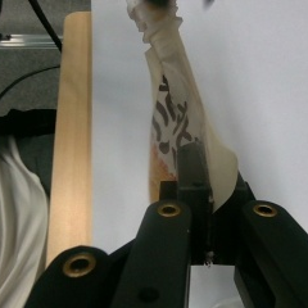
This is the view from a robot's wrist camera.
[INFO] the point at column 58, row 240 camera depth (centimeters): 31.8
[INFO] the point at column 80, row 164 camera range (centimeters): 36.6
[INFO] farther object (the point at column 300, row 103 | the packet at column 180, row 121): point at column 300, row 103
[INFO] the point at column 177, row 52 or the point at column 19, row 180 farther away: point at column 19, row 180
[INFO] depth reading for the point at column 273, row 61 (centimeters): 43.7
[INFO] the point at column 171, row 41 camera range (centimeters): 9.9
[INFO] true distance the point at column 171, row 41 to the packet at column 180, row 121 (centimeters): 3.0
